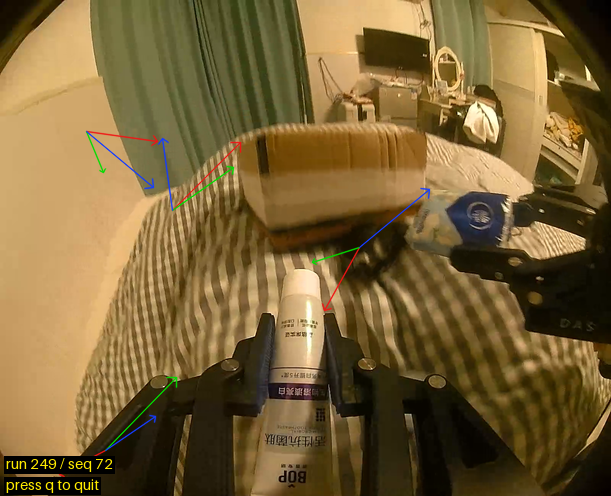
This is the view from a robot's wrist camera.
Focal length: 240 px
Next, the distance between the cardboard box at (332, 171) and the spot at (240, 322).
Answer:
16.4 centimetres
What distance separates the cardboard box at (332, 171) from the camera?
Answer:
21.0 centimetres
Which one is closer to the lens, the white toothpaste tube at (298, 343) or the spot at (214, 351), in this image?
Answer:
the white toothpaste tube at (298, 343)
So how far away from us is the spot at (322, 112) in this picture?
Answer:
195.9 centimetres
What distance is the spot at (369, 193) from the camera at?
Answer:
23.5 centimetres
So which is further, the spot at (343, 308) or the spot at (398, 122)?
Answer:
the spot at (398, 122)
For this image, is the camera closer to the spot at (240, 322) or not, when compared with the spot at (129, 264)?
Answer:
yes
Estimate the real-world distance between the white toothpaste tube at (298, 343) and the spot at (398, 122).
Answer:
220.3 centimetres
